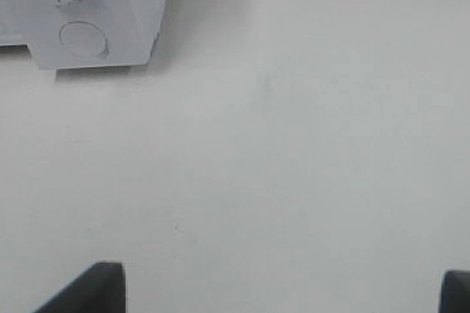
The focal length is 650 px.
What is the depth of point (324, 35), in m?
0.566
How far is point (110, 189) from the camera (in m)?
0.467
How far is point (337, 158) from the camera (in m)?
0.470
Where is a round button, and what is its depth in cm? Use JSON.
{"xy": [82, 38], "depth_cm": 51.1}
